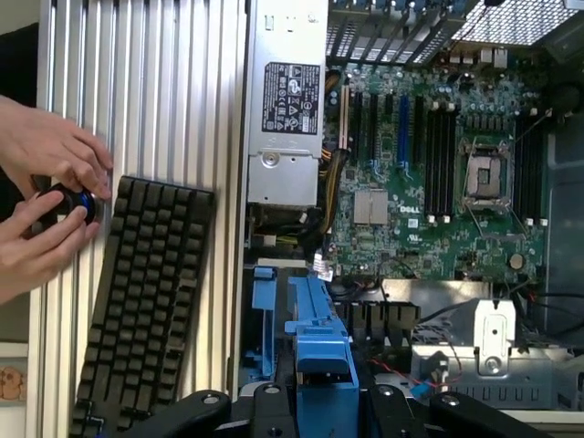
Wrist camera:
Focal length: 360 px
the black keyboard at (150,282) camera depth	45cm
